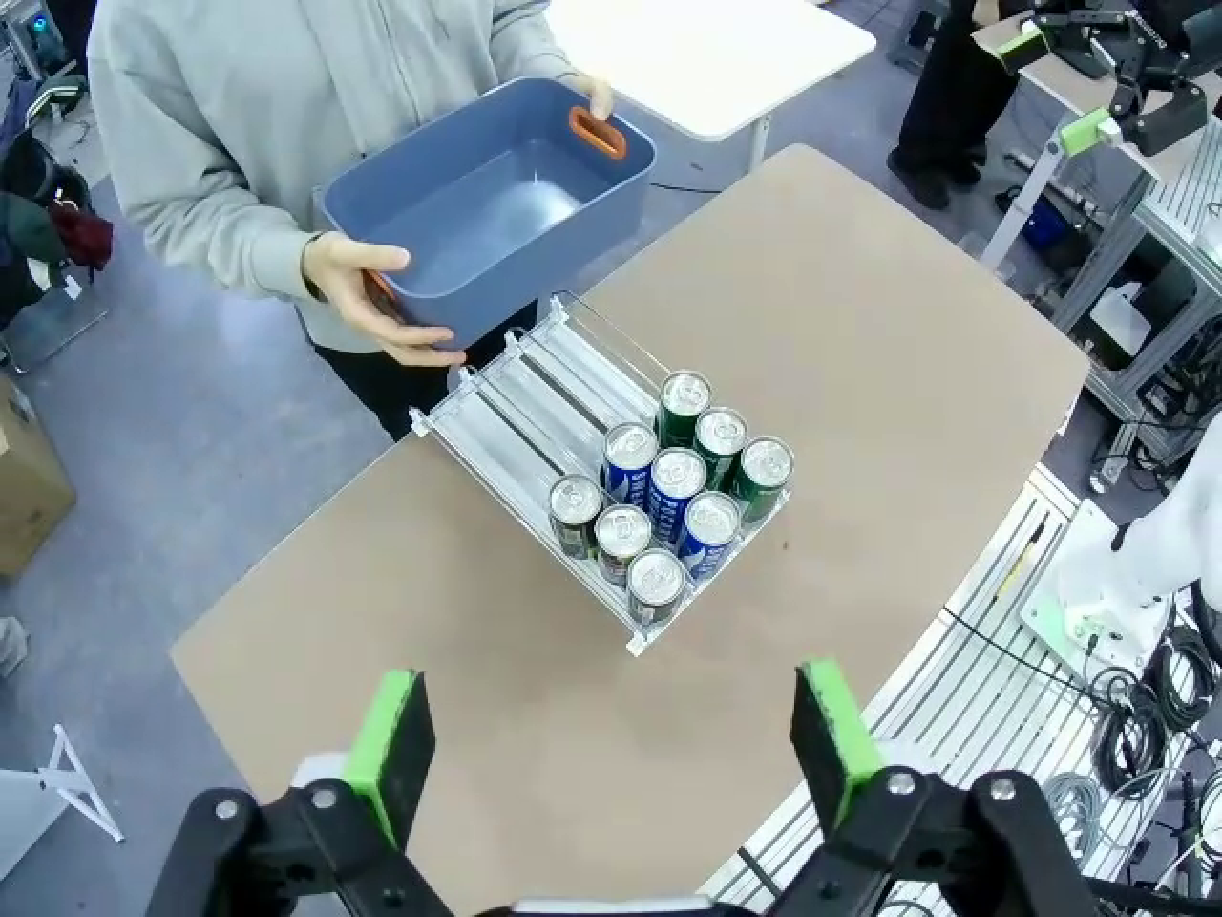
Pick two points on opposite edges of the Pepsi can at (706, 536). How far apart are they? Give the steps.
Actual size ≈ 4.5 cm
Endpoints: (683, 525), (728, 546)
Size in pixels = √((728 − 683)² + (546 − 525)²) = 50 px
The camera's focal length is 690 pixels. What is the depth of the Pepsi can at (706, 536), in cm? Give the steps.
Depth = focal length × actual size ÷ size in pixels = 690 × 4.5 ÷ 50 = 62.1 cm
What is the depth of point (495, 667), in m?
0.695
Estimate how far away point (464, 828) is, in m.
0.625
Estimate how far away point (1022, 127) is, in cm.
250.8
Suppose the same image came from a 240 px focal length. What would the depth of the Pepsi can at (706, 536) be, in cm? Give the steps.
Depth = focal length × actual size ÷ size in pixels = 240 × 4.5 ÷ 50 = 21.6 cm
